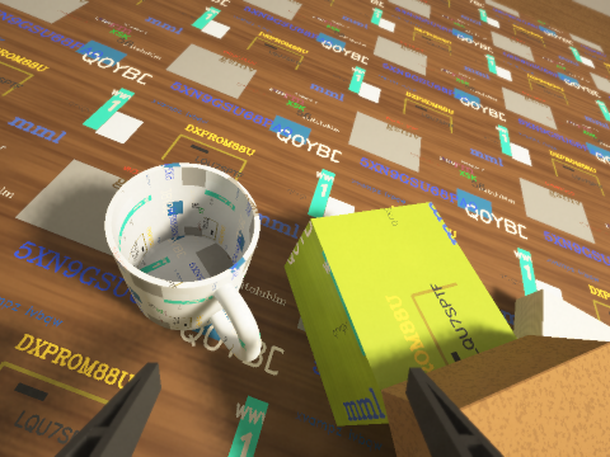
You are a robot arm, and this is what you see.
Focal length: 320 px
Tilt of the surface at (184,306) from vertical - 1°
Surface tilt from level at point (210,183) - 90°
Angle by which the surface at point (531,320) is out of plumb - 0°
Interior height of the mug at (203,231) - 7.0 cm
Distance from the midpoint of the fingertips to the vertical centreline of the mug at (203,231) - 8.2 cm
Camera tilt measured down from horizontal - 53°
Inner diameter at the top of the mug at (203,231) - 6.5 cm
